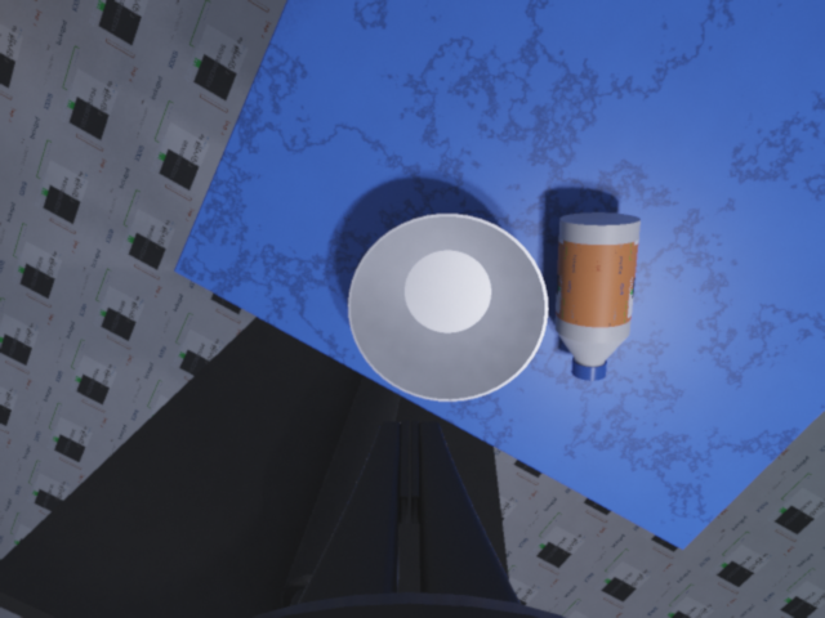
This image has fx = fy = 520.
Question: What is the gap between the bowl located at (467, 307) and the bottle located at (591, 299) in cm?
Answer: 2.2 cm

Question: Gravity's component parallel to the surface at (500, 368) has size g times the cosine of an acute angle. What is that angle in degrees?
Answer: 33 degrees

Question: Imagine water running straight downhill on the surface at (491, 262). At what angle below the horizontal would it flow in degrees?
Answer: 53 degrees

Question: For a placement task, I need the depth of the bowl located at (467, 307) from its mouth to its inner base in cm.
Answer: 5.8 cm

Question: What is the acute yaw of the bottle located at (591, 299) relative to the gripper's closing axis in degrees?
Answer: 87 degrees

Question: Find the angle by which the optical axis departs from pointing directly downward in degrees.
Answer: 20 degrees

